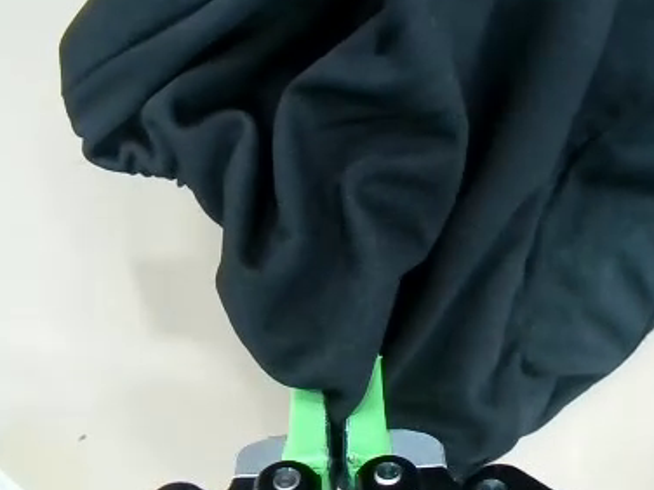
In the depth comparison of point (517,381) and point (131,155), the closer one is point (131,155).
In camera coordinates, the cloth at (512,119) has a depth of 12.8 cm.
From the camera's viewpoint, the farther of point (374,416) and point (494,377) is point (494,377).
